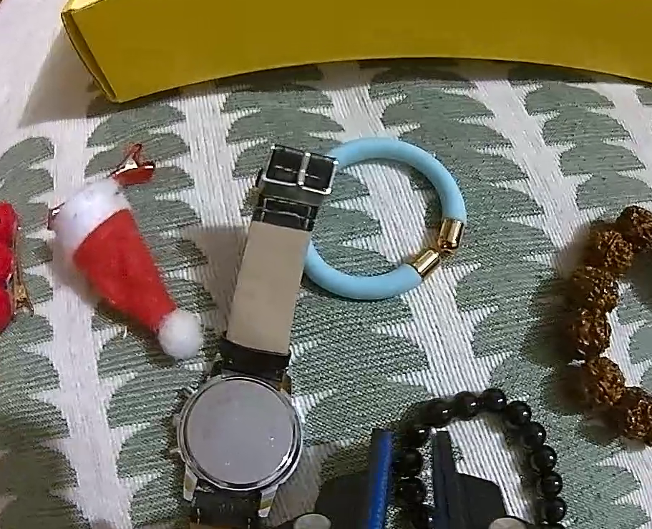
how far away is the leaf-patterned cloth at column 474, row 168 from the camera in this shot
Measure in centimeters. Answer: 16.1
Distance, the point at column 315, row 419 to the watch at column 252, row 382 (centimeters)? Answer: 2.2
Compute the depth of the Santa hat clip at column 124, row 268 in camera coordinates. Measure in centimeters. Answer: 13.0
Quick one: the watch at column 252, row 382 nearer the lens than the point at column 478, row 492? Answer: no
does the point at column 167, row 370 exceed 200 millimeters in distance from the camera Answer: no
